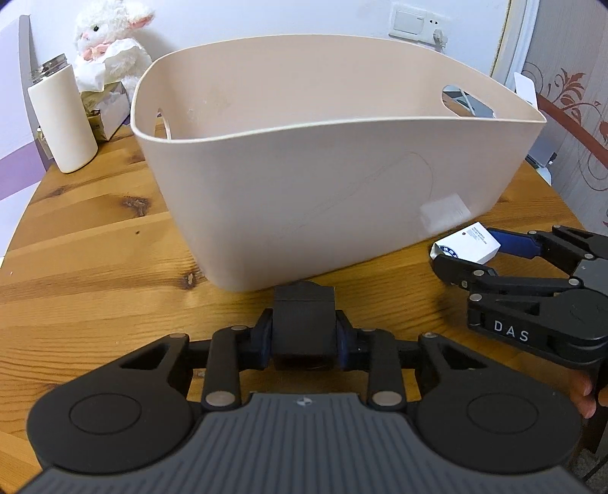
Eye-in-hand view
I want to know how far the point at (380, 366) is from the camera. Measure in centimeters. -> 7.5 cm.
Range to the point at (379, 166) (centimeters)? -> 11.1 cm.
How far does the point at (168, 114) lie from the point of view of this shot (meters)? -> 0.189 m.
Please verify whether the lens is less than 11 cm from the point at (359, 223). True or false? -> False.
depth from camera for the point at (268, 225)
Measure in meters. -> 0.119 m.
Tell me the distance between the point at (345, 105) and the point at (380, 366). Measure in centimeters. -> 29.2 cm.
